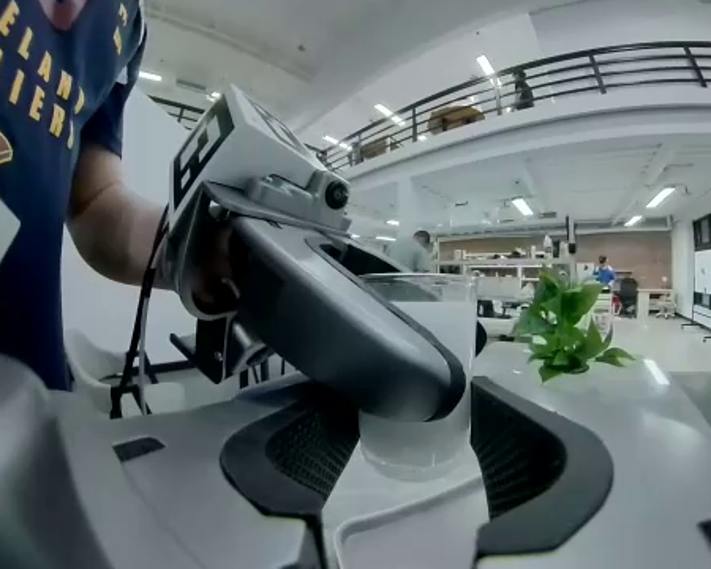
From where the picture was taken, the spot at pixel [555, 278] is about 0.4 meters away.
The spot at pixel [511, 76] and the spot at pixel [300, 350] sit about 3.9 meters from each other.
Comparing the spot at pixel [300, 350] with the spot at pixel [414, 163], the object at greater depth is the spot at pixel [414, 163].
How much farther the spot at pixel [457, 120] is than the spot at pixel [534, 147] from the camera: 1.0 meters.
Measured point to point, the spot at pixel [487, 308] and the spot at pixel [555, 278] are 4.0 meters apart.
